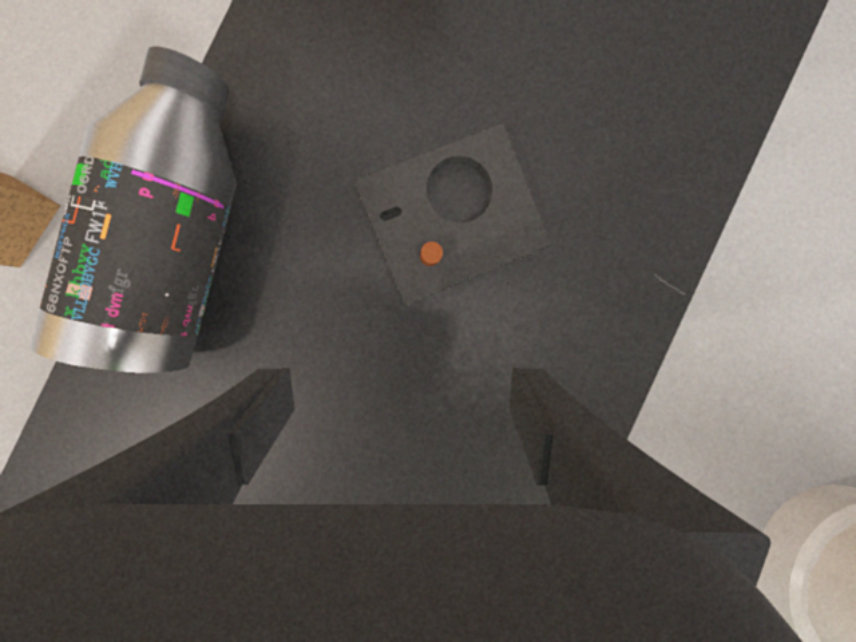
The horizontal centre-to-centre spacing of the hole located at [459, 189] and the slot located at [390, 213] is 0.04 m.
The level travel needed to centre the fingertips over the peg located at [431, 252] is 0.05 m.
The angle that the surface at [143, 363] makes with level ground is 51°.
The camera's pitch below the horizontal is 86°.
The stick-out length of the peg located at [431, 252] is 0.01 m.
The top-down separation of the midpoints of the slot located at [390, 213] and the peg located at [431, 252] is 0.03 m.
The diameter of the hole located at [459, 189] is 0.03 m.
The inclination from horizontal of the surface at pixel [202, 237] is 74°.
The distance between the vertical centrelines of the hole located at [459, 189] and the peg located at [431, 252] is 0.04 m.
